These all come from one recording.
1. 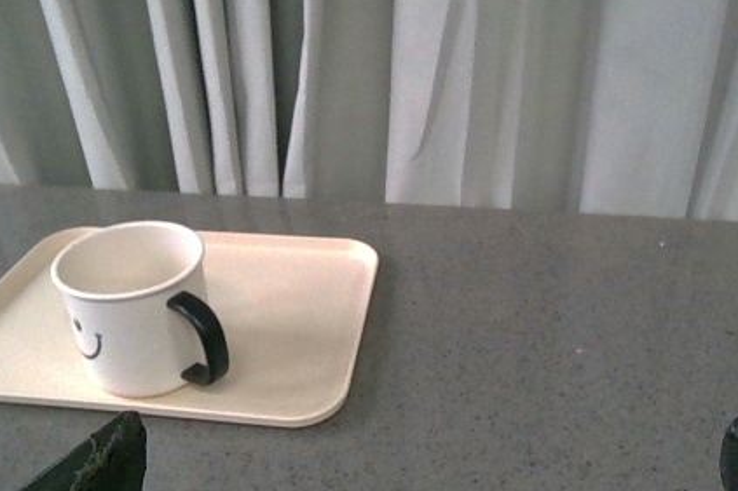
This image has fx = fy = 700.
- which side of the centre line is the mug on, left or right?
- Left
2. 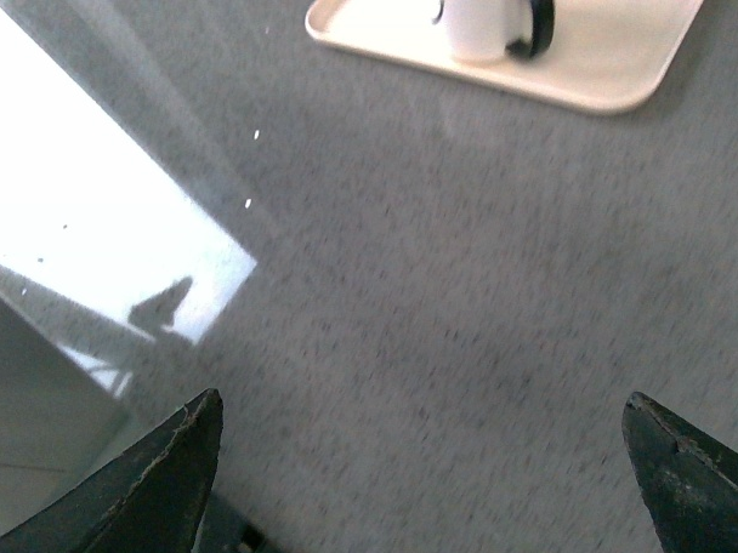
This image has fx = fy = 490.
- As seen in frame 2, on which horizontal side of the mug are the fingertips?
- Left
